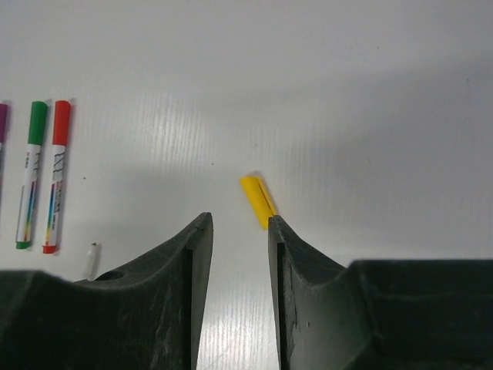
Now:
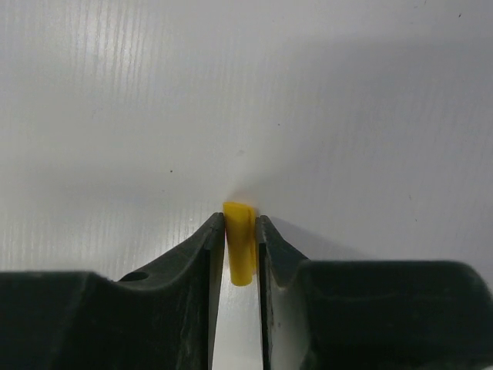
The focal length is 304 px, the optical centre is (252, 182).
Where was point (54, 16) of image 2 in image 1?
[145, 82]
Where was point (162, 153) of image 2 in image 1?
[207, 152]
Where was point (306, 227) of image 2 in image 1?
[302, 187]
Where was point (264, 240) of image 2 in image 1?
on the gripper
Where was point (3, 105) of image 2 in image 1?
[113, 136]
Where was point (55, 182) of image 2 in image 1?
[141, 179]
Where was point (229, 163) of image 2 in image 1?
[249, 152]
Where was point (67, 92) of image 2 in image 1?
[150, 123]
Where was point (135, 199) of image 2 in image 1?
[190, 183]
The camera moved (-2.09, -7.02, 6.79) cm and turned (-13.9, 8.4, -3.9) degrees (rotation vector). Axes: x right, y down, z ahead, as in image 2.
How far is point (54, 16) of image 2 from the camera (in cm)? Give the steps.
Match in image 1: (145, 82)
Lens distortion: small
Corrected for the turn = (145, 82) rotated by (13.9, -8.4, 3.9) degrees = (85, -31)
Shift in y = -31 - 16 = -47 px
Pixels from centre = -31 - 182 = -213 px
Depth = (focal length · move down - pixels from centre · move ahead) / shift = (304 · (-7.02) - (-213) · 6.79) / (-47) = (-2134.08 - (-1446.27)) / (-47) = -687.81 / (-47) = 14.6 cm
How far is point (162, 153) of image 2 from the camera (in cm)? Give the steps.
Match in image 1: (207, 152)
Lens distortion: small
Corrected for the turn = (207, 152) rotated by (13.9, -8.4, 3.9) degrees = (161, 67)
Shift in y = 67 - 153 = -86 px
Pixels from centre = 67 - 182 = -115 px
Depth = (focal length · move down - pixels from centre · move ahead) / shift = (304 · (-7.02) - (-115) · 6.79) / (-86) = (-2134.08 - (-780.85)) / (-86) = -1353.23 / (-86) = 15.7 cm
